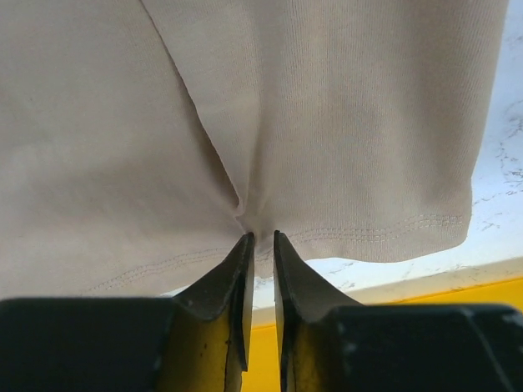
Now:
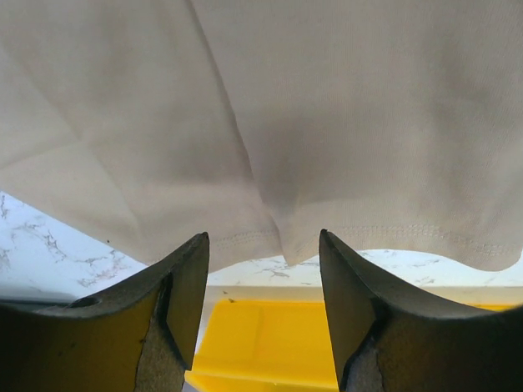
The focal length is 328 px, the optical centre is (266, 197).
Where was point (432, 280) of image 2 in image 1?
[352, 284]
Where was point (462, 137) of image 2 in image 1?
[334, 130]
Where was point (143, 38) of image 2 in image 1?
out of view
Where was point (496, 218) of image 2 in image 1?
[391, 211]
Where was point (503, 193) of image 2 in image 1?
[391, 184]
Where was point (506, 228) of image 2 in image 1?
[402, 220]
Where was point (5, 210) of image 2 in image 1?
out of view
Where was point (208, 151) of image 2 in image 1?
[62, 183]
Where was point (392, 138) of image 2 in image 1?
[263, 140]
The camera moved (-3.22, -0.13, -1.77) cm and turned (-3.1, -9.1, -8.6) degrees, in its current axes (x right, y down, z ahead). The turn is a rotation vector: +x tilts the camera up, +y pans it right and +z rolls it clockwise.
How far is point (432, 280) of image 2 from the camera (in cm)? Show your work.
In image 1: (352, 284)
Lens distortion: small
Corrected for the turn = (352, 284) rotated by (3.1, 9.1, 8.6) degrees = (395, 286)
Shift in x = 395 - 432 = -37 px
Pixels from centre = 395 - 266 = 129 px
Depth = (focal length * move right - pixels from centre * move ahead) / shift = (328 * (-3.22) - 129 * (-1.77)) / (-37) = (-1056.16 - (-228.33)) / (-37) = -827.83 / (-37) = 22.4 cm
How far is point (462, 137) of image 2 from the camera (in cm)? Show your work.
In image 1: (334, 130)
Lens distortion: small
Corrected for the turn = (334, 130) rotated by (3.1, 9.1, 8.6) degrees = (403, 123)
Shift in x = 403 - 462 = -59 px
Pixels from centre = 403 - 266 = 137 px
Depth = (focal length * move right - pixels from centre * move ahead) / shift = (328 * (-3.22) - 137 * (-1.77)) / (-59) = (-1056.16 - (-242.49)) / (-59) = -813.67 / (-59) = 13.8 cm
